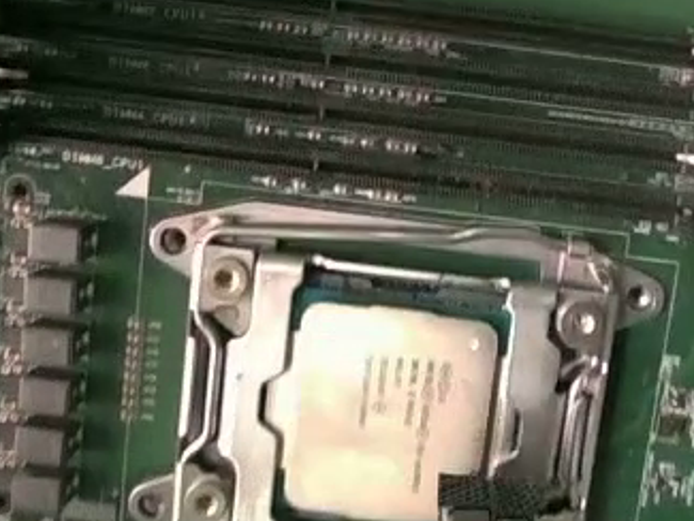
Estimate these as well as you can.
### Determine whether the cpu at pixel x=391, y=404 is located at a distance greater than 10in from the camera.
No.

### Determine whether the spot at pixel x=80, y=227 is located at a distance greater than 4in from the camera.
Yes.

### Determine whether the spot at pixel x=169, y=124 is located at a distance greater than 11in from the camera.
No.

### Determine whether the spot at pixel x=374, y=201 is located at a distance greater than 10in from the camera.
No.

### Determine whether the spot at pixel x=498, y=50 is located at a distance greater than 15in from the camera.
No.

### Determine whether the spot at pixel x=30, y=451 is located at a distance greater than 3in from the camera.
Yes.

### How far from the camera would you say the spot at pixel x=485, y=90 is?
Roughly 6.4in.

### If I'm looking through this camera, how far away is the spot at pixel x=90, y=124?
Roughly 6.9in.

